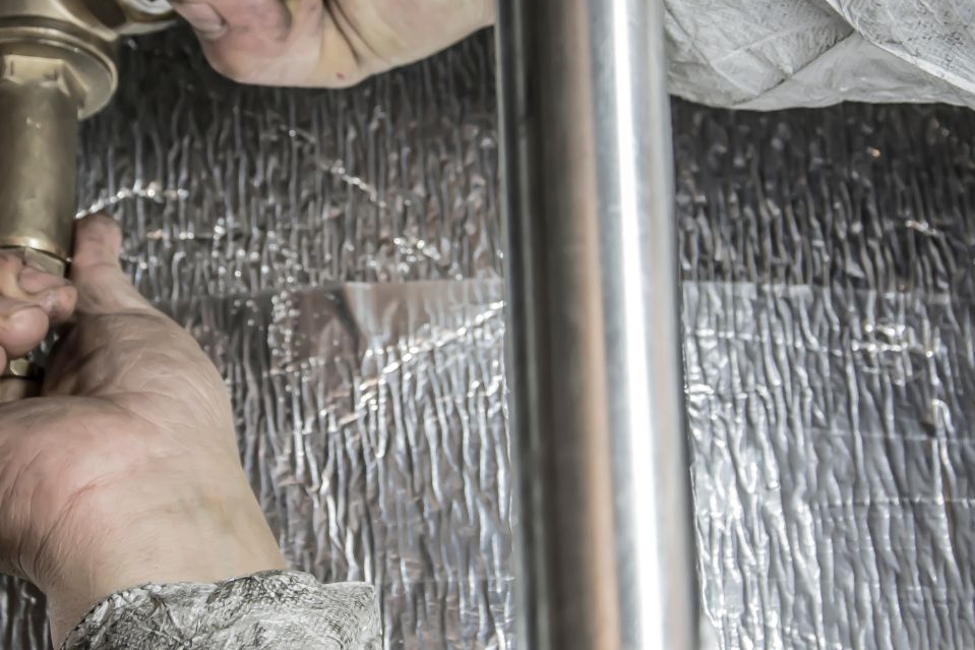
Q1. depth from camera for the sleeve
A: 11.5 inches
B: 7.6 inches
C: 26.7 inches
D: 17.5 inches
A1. C

